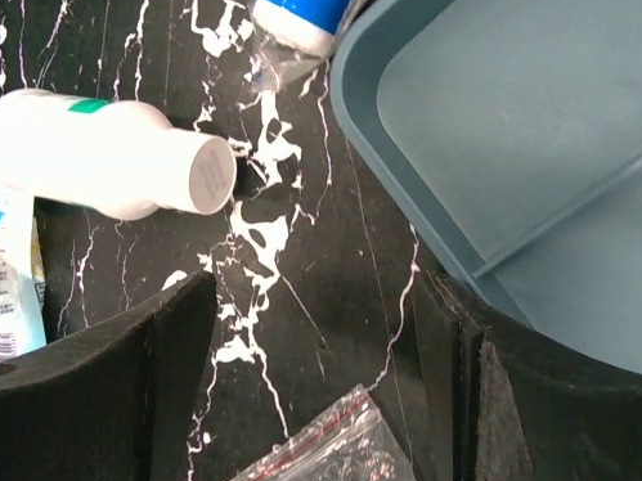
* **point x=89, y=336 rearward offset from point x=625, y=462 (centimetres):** 5
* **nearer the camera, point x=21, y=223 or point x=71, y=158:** point x=71, y=158
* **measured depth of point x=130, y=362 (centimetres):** 9
